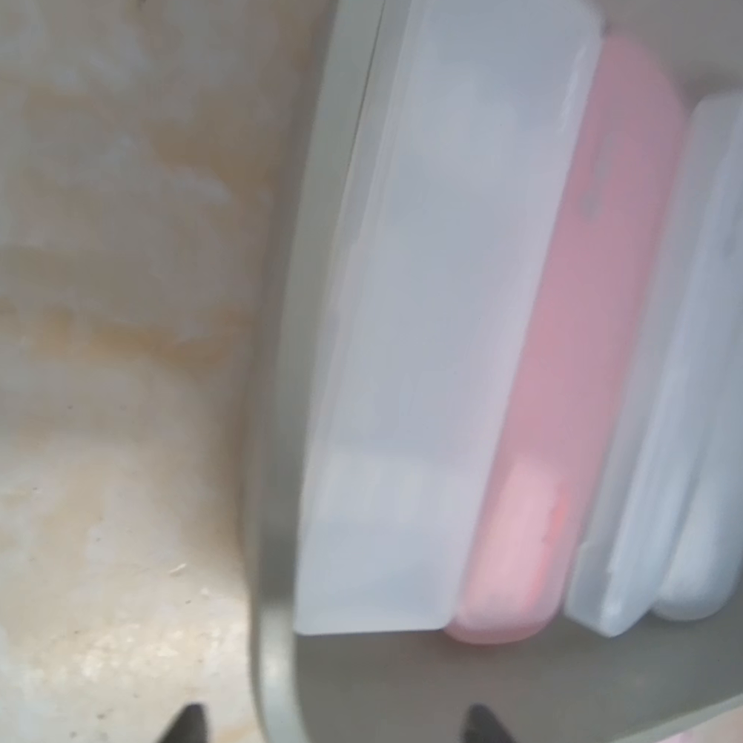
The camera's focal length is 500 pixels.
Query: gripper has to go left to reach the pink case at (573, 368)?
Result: no
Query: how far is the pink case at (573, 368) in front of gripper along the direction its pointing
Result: 12 cm forward.
